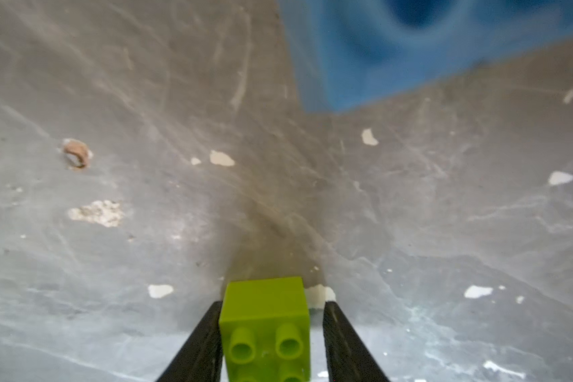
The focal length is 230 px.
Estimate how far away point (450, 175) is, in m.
0.088
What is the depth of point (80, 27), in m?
0.070
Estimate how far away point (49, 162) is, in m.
0.081
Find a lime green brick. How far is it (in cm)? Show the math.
Pixel: (264, 322)
Edge pixels: (221, 332), (309, 330)
Size in the image = √((309 - 221)² + (332 - 330)²) = 88 px
Physical size ≈ 3.1 cm
Distance from the camera = focal length · physical size / size in the image = 230 · 3.1 / 88 = 8.1 cm
